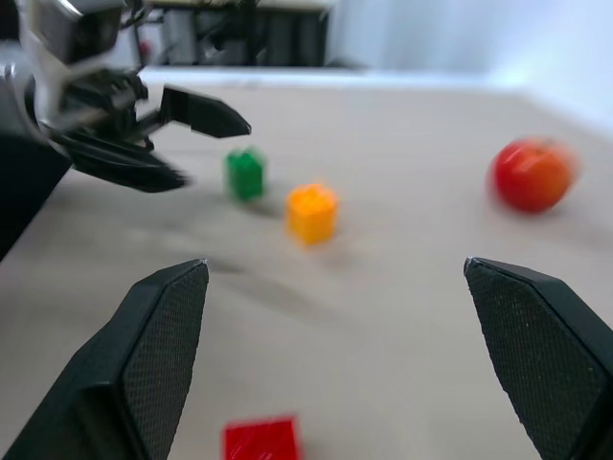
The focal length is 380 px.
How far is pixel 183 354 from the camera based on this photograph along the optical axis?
3.25 inches

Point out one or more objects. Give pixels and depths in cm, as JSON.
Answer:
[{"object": "red cube", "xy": [261, 441], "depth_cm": 14.9}, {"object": "green cube", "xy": [246, 172], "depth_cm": 36.1}, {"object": "yellow-orange cube", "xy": [310, 212], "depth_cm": 31.5}]

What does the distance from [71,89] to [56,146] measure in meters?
0.038

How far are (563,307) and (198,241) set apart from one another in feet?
0.941

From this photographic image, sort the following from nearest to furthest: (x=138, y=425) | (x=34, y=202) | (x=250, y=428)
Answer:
(x=138, y=425) < (x=250, y=428) < (x=34, y=202)

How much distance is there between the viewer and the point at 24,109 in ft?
0.844

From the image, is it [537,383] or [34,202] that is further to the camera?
[34,202]

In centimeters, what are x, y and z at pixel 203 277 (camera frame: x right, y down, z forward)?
(-2.6, 1.3, 10.0)

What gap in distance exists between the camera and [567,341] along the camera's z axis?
65 mm

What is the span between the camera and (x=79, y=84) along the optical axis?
0.240 m

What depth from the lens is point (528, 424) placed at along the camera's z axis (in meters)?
0.076

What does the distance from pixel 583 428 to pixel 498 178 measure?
1.285 feet

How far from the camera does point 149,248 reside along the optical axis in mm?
311

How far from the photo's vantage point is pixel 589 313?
6.8 centimetres

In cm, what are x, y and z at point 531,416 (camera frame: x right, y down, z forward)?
(4.6, 3.7, 7.4)

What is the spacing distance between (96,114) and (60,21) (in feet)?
0.181

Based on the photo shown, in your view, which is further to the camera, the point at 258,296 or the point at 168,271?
the point at 258,296

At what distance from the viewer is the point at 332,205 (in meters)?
0.321
